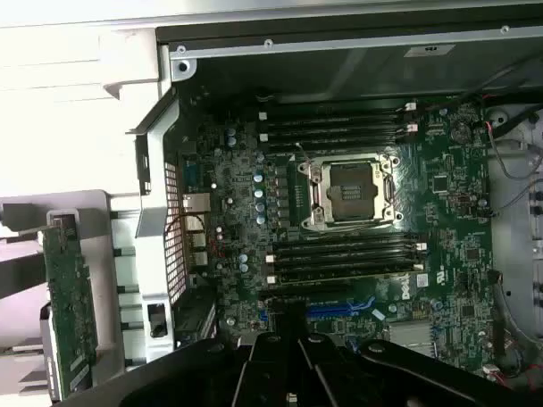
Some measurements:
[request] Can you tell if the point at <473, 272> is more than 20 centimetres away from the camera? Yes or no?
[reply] yes
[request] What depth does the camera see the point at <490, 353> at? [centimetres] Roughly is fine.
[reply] 36 centimetres
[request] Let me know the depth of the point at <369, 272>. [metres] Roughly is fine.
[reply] 0.35 metres
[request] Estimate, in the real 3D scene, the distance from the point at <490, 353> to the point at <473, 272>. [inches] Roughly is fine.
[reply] 3 inches
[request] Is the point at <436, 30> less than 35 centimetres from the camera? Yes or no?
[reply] yes
